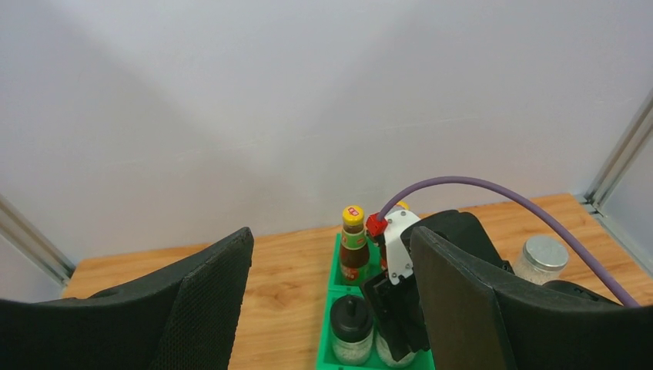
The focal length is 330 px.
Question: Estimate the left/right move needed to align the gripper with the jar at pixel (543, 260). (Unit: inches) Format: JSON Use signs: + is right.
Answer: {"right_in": 11.8}

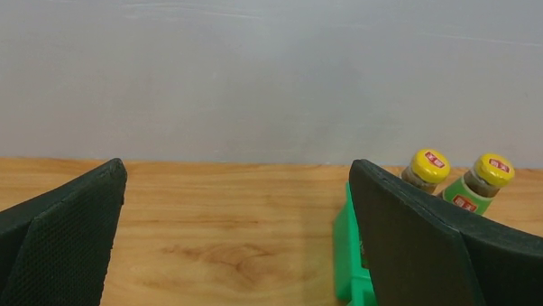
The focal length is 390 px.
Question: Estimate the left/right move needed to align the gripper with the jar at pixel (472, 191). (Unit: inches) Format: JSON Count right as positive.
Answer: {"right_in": 8.9}

